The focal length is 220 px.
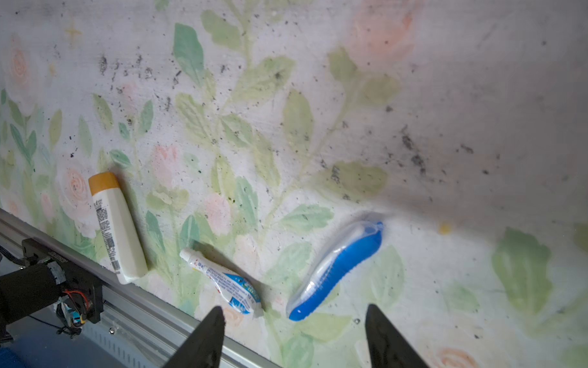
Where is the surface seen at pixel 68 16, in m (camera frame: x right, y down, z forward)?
(-0.252, -0.175, 0.248)

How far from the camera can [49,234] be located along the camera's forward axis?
1.121 ft

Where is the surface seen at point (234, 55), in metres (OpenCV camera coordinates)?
(-0.049, -0.098, 0.181)

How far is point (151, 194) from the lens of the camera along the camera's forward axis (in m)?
0.242

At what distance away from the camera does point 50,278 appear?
1.012ft

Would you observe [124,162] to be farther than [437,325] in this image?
Yes

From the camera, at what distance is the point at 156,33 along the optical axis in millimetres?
207

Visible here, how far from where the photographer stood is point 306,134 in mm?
169

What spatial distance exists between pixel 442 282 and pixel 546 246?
58 mm

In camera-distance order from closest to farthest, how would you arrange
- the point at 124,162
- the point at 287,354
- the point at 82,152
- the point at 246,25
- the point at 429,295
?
the point at 429,295 < the point at 246,25 < the point at 287,354 < the point at 124,162 < the point at 82,152

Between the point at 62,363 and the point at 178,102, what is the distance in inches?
21.42

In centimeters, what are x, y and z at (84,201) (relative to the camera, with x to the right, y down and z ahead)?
(-28.5, 2.2, 29.2)

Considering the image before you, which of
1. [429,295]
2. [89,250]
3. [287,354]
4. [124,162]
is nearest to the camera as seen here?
[429,295]

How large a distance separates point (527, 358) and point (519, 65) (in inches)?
6.59

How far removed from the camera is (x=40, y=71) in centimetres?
28.3

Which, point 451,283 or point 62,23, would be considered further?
point 62,23

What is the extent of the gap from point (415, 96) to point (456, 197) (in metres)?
0.065

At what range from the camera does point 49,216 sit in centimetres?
33.3

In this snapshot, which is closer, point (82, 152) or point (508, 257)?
point (508, 257)

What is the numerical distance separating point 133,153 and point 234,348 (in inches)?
9.00

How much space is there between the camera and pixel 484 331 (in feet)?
0.469

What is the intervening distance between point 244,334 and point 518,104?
27.8 cm

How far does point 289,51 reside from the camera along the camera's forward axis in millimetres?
164
